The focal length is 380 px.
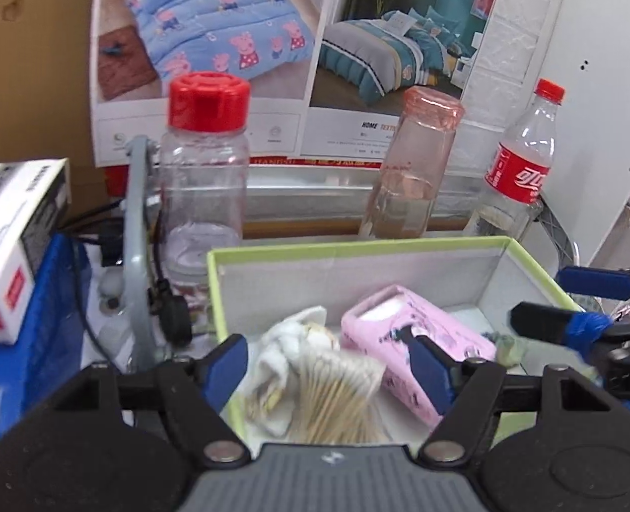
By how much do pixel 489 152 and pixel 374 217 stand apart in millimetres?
276

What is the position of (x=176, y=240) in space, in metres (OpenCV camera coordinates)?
(-0.105, -0.011, 0.270)

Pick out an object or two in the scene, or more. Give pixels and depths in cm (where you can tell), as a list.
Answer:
- pink tissue pack (381, 342): 25.8 cm
- cola bottle (523, 157): 31.8 cm
- pink-capped glass bottle (410, 167)
- white cloth (288, 344): 24.9 cm
- red lid (209, 104): 20.6 cm
- white shelf (627, 92): 28.7 cm

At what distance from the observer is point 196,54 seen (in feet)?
0.913

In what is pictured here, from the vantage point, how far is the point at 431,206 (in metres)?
0.331

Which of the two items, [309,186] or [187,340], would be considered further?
[309,186]

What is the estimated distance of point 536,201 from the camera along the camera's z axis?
0.367 meters

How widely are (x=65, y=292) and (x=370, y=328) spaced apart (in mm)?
228

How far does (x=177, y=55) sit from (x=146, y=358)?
24.1cm

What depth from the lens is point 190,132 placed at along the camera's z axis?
8.64 inches

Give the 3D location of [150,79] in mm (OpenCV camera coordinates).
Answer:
(-143, -150, 275)

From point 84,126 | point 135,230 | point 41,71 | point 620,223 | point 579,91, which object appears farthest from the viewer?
point 620,223

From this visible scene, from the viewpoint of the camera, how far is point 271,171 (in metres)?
0.328

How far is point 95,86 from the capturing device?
0.842ft

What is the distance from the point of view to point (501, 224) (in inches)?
14.67

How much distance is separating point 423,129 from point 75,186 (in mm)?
344

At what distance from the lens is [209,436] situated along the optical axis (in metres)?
0.065

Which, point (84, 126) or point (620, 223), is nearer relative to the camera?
point (84, 126)
